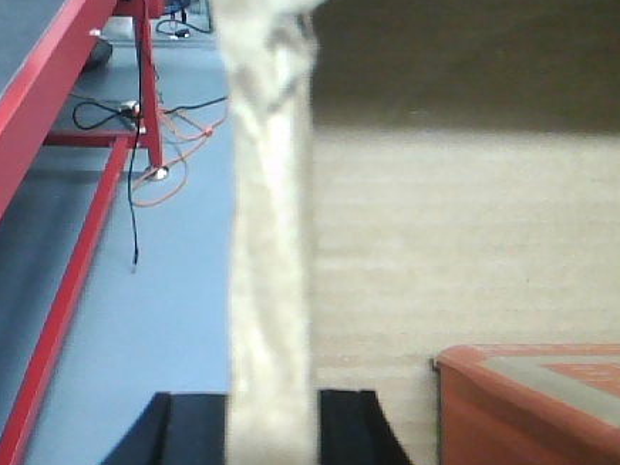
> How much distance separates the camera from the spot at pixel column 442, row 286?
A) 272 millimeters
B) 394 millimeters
A)
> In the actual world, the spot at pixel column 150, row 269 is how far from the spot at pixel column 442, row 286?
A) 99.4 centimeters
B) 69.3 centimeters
A)
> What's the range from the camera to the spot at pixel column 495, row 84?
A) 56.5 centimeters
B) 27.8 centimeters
B)
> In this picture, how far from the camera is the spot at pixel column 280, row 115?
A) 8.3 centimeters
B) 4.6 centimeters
A)
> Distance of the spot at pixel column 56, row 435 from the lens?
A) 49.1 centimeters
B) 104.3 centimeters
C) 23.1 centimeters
B)
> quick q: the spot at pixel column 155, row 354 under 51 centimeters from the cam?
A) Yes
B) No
B)
